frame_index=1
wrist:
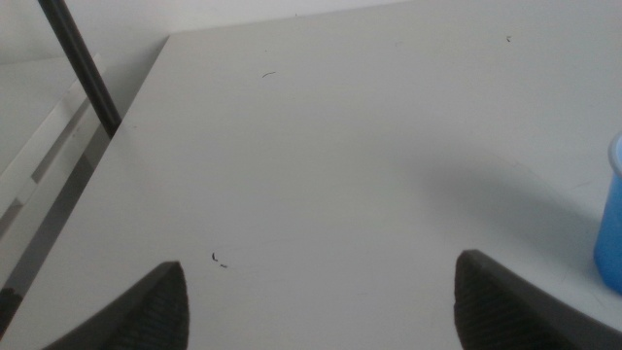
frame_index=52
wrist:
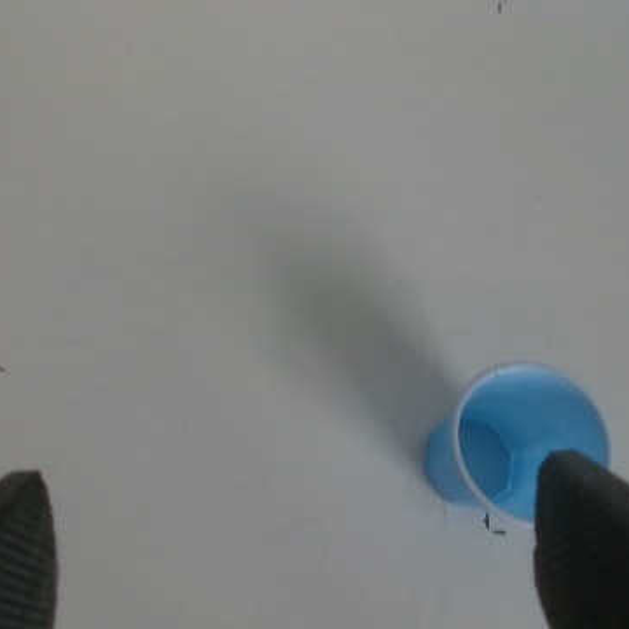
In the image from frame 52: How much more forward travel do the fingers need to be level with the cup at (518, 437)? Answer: 0.244 m.
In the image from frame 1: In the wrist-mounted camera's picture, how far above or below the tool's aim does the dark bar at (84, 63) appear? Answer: Up 0.023 m.
